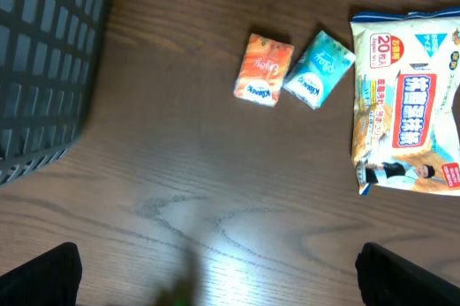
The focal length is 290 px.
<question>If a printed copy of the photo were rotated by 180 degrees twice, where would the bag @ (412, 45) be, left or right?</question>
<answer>Right.</answer>
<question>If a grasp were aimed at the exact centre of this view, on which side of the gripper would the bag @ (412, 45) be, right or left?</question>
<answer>Right.</answer>
